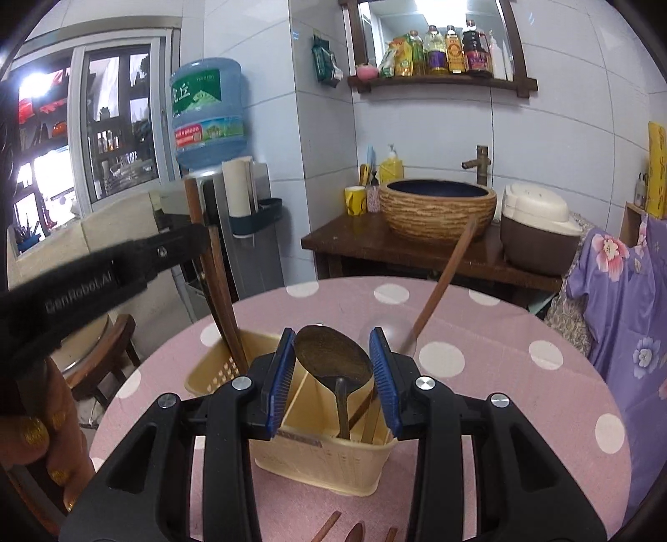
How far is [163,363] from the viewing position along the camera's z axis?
0.347 metres

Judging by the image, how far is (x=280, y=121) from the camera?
72.9 centimetres

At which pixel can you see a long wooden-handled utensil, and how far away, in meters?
[442,288], 0.143 meters

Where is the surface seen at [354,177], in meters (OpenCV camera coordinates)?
(0.092, -0.402, 1.069)

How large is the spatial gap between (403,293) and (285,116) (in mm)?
652

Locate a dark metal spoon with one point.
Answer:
(334, 355)

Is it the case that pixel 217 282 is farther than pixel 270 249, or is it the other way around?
pixel 270 249

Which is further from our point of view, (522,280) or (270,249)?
(270,249)

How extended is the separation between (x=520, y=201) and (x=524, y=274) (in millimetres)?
182

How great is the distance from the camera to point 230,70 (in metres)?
0.596

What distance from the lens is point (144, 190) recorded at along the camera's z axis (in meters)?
0.751

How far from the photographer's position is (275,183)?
2.801 feet

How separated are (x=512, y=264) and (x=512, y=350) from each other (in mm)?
316

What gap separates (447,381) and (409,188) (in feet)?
2.469

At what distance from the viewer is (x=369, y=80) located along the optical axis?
2.608 ft

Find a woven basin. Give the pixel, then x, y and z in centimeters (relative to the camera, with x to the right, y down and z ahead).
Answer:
[438,209], at (26.5, -15.3, 59.5)

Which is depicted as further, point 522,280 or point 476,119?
point 476,119

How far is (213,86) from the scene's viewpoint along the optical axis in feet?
1.887

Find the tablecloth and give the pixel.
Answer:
(549, 406)

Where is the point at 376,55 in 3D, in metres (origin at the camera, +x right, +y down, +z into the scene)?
(0.184, -0.910, 0.796)

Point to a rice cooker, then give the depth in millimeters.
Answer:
[538, 234], 430 millimeters

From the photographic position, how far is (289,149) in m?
0.764

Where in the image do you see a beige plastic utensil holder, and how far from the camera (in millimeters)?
[325, 467], 143 millimeters
